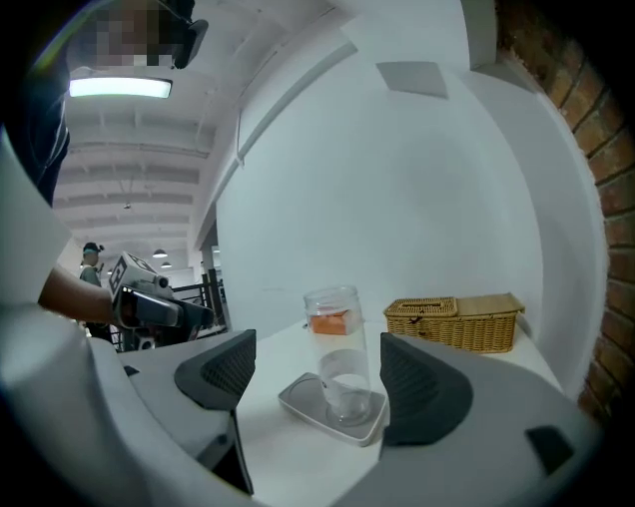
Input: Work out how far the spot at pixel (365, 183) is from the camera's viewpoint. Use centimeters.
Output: 51.8
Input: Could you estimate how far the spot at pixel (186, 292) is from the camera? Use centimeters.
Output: 268.9
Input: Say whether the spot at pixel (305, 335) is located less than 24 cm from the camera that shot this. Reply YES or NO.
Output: NO
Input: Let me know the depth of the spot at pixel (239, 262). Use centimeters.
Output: 133.7
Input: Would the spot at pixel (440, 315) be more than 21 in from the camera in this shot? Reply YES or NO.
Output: NO
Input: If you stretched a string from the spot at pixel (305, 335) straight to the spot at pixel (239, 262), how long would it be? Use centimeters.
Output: 109.3
